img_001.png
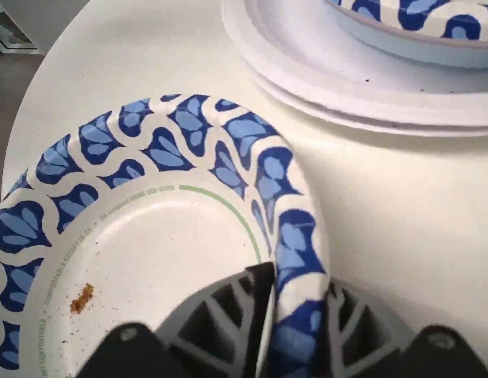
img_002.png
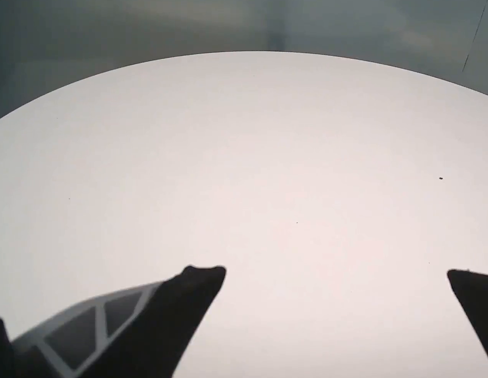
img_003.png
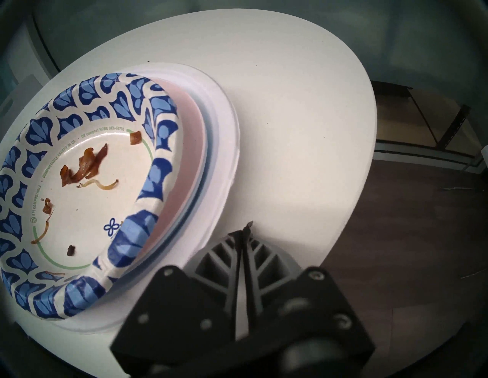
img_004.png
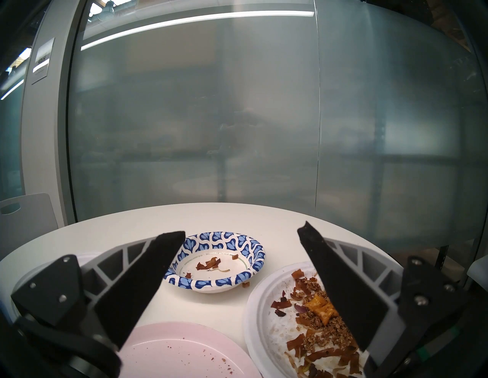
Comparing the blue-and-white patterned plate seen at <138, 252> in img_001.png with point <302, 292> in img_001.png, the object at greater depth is the blue-and-white patterned plate seen at <138, 252> in img_001.png.
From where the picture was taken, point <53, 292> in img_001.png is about 0.18 m away.
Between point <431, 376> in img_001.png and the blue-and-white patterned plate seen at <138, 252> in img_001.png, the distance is 0.15 m.
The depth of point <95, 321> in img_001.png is 0.16 m.
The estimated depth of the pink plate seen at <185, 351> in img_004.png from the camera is 0.17 m.
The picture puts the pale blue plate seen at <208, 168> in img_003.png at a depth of 0.13 m.
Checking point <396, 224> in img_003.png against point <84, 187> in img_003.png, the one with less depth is point <84, 187> in img_003.png.
